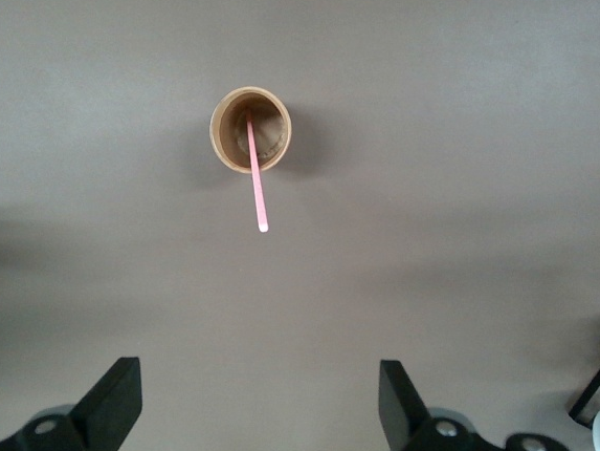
The actual distance between the spot at [154, 299] and the spot at [585, 337] is close to 24.1 in.
The depth of the spot at [214, 310] is 22.4 in.
From the lens, the spot at [524, 358] is about 23.0 in away.
Relative to the camera, the spot at [585, 337] sits at a depth of 22.8 in.
From the lens, the spot at [325, 90] is about 20.0 in away.
The spot at [22, 126] lies at roughly 20.2 in from the camera.
